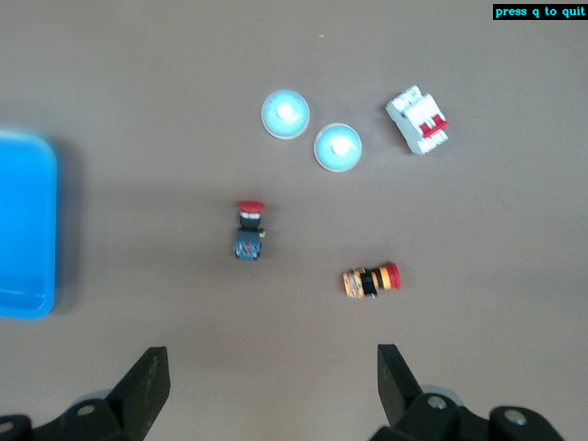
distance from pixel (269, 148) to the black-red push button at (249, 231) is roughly 118 mm
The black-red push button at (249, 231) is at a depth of 483 mm.
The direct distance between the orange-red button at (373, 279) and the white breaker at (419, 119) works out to 219 mm.
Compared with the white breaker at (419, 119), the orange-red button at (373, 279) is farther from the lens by 74 mm.
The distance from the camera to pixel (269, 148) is 492 mm.
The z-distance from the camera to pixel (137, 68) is 476 mm.
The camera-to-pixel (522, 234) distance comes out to 507 mm.
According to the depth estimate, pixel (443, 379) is 546 mm from the camera.
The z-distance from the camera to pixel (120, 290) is 529 mm.
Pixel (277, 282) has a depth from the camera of 524 mm.
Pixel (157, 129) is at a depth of 489 mm.
